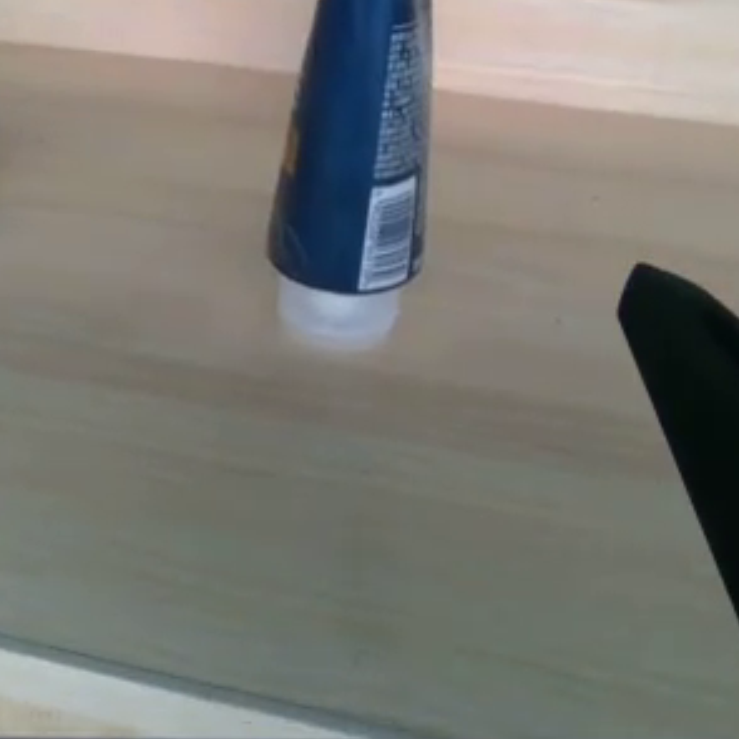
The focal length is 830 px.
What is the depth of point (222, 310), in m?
0.34
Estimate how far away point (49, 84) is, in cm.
57.2
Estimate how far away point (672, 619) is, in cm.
21.9
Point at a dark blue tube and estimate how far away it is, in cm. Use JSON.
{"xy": [348, 202], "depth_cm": 27.1}
